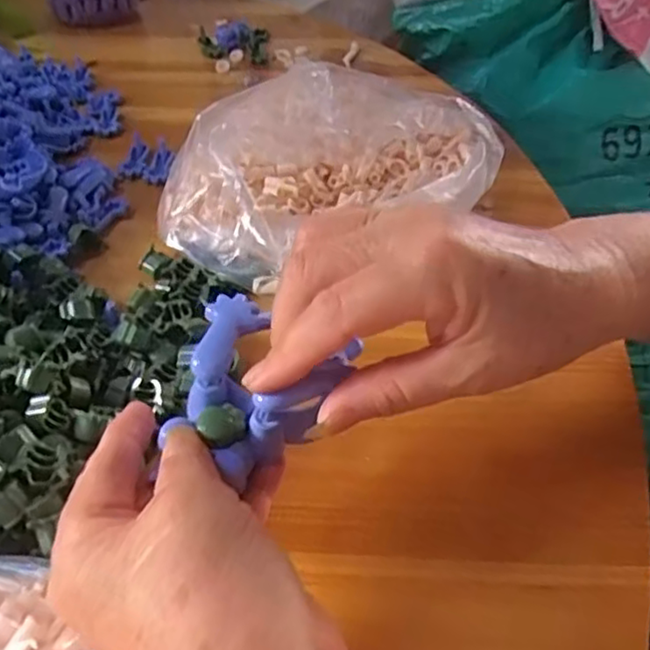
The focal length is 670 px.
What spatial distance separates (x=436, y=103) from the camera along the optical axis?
45.0 cm

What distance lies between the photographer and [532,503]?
289 mm

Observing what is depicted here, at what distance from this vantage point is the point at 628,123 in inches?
25.25

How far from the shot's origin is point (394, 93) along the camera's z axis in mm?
475

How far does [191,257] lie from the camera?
385 millimetres

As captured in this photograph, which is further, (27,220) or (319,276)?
(27,220)

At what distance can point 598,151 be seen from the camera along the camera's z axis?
0.656 meters

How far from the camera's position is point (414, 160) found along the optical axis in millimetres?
448

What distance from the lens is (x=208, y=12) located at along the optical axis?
731mm

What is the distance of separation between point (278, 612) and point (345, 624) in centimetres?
9.7

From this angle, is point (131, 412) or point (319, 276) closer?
point (319, 276)

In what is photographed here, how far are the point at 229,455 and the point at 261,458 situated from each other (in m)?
0.016

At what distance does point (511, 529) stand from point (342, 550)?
72 mm

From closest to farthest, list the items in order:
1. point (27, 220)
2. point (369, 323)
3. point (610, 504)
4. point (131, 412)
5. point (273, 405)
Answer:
point (369, 323)
point (273, 405)
point (131, 412)
point (610, 504)
point (27, 220)

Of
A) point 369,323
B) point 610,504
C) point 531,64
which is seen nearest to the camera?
point 369,323

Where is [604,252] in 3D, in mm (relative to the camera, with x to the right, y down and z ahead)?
(100, -26, 239)

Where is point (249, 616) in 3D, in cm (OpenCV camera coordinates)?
(-1.8, 7.0, 16.1)

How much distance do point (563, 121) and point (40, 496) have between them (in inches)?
22.94

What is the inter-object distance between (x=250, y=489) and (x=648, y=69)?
0.605m

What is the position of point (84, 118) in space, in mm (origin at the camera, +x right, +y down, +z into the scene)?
(-194, -166, 539)

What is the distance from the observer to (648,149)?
2.146 feet

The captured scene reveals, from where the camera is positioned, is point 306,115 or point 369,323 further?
point 306,115

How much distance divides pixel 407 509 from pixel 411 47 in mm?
587
